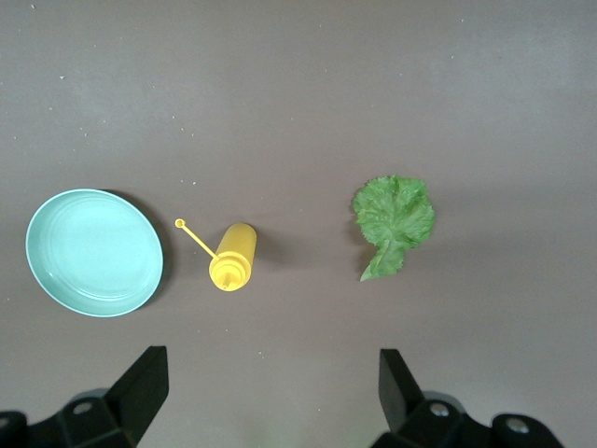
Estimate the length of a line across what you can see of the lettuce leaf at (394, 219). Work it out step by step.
True span ≈ 14.2 cm
Edge pixels: (389, 176), (400, 268)
Apparent span = √((400 − 389)² + (268 − 176)²) = 93 px
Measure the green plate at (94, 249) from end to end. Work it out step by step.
True span ≈ 19.9 cm
Edge pixels: (44, 203), (144, 303)
Apparent span = √((144 − 44)² + (303 − 203)²) = 141 px
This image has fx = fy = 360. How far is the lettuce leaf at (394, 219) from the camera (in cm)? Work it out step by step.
Depth = focal length × true span / apparent span = 360 × 14.2 / 93 = 55.0 cm
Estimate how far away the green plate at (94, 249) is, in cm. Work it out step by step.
Depth = focal length × true span / apparent span = 360 × 19.9 / 141 = 50.8 cm
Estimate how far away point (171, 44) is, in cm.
47.9
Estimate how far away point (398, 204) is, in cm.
52.5
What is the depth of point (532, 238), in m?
0.552
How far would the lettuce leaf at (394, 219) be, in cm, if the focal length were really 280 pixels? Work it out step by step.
Depth = focal length × true span / apparent span = 280 × 14.2 / 93 = 42.8 cm
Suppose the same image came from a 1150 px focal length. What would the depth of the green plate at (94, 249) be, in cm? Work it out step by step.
Depth = focal length × true span / apparent span = 1150 × 19.9 / 141 = 162.3 cm
